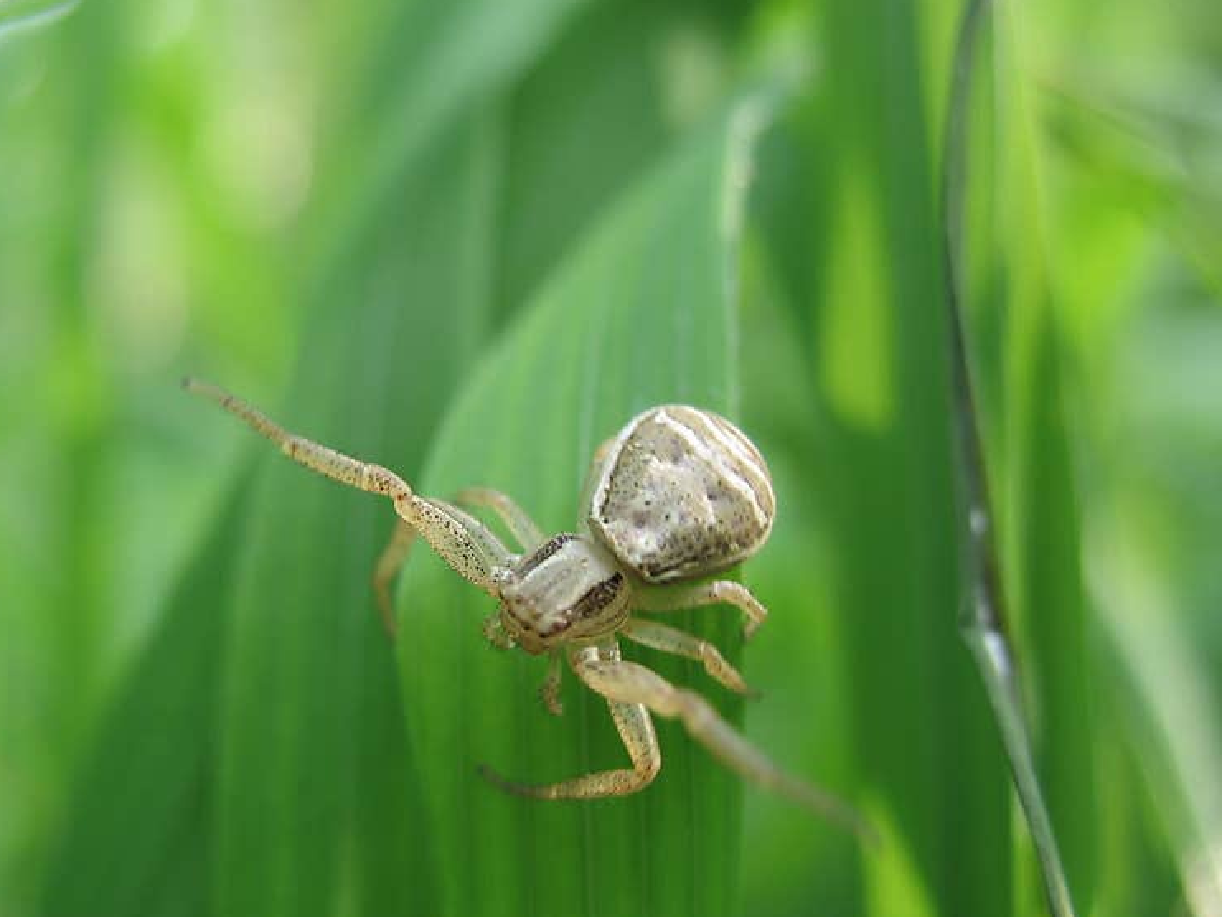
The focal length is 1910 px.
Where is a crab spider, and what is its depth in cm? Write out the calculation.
Pixel: (601, 578)
Opposite edges: (185, 380), (868, 830)
Size in the image = sqrt((868 - 185)**2 + (830 - 380)**2) = 818 px
True size ~ 1.9 cm
Depth = focal length * true size / size in the image = 1910 * 1.9 / 818 = 4.4 cm
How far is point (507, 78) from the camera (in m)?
0.055
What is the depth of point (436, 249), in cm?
5.1
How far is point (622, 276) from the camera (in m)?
0.044
